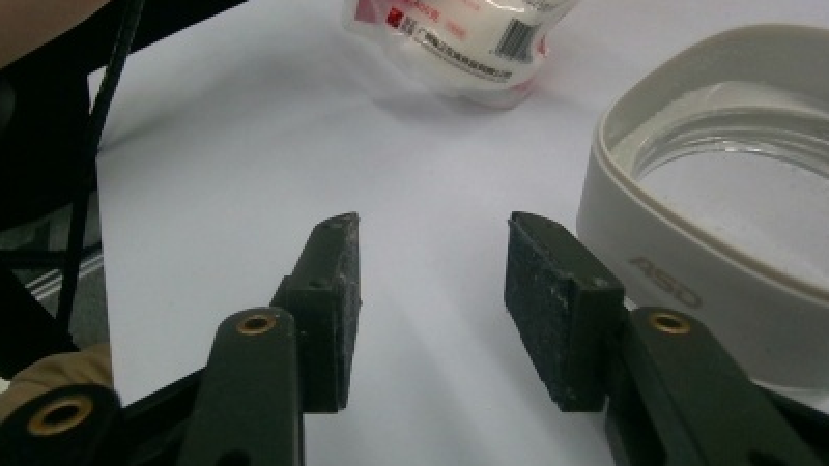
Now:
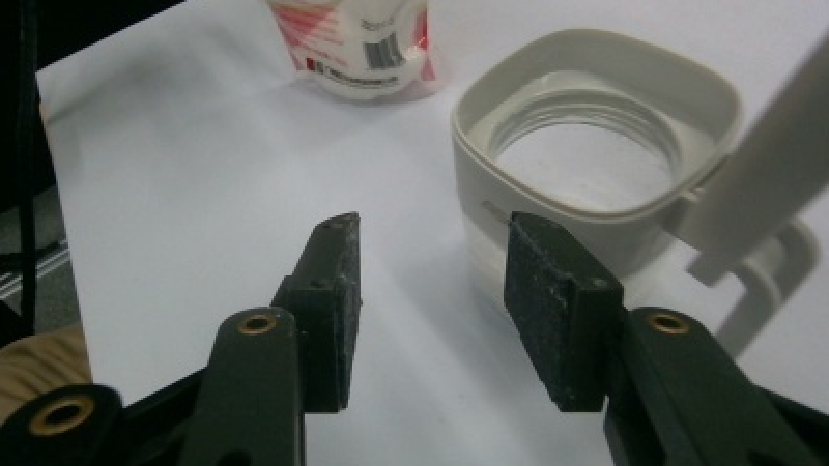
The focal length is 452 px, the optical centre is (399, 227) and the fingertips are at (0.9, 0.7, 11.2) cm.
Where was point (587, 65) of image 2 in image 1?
[770, 75]
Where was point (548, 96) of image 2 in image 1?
[707, 115]
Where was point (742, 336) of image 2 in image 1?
out of view
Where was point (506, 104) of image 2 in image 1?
[650, 124]
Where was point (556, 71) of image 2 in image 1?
[724, 82]
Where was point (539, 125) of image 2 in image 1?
[689, 151]
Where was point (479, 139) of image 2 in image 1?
[622, 158]
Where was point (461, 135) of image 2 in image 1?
[603, 151]
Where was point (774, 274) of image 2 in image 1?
out of view
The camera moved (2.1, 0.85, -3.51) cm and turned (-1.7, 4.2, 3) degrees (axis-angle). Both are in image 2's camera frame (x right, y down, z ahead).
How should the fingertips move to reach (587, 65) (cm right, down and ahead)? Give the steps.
Same point in image 1: (770, 75)
Lens distortion: small
With the camera's turn undone = (770, 75) rotated by (1.7, -4.2, -3) degrees = (713, 51)
Disparity in x = 713 - 587 = 126 px
Pixels from centre = 713 - 399 = 314 px
Depth = (focal length * move right - pixels from centre * move ahead) / disparity = (452 * 2.1 - 314 * (-3.51)) / 126 = (949.2 - (-1102.14)) / 126 = 2051.34 / 126 = 16.3 cm
Right of the camera = (x - centre x) * depth / focal length = (587 - 399) * 16.3 / 452 = 6.8 cm
Down from the camera = (y - centre y) * depth / focal length = (65 - 227) * 16.3 / 452 = -5.8 cm
From the fingertips = (right, down, depth) - fingertips = (6.8, -5.8, 16.3) - (0.9, 0.7, 11.2) = (5.9, -6.5, 5.1) cm
Between the fingers? no
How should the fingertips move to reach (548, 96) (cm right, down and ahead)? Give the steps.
Same point in image 1: (707, 115)
Lens distortion: small
With the camera's turn undone = (707, 115) rotated by (1.7, -4.2, -3) degrees = (657, 91)
Disparity in x = 657 - 548 = 109 px
Pixels from centre = 657 - 399 = 258 px
Depth = (focal length * move right - pixels from centre * move ahead) / disparity = (452 * 2.1 - 258 * (-3.51)) / 109 = (949.2 - (-905.58)) / 109 = 1854.78 / 109 = 17.0 cm
Right of the camera = (x - centre x) * depth / focal length = (548 - 399) * 17.0 / 452 = 5.6 cm
Down from the camera = (y - centre y) * depth / focal length = (96 - 227) * 17.0 / 452 = -4.9 cm
From the fingertips = (right, down, depth) - fingertips = (5.6, -4.9, 17.0) - (0.9, 0.7, 11.2) = (4.7, -5.6, 5.8) cm
Between the fingers? no
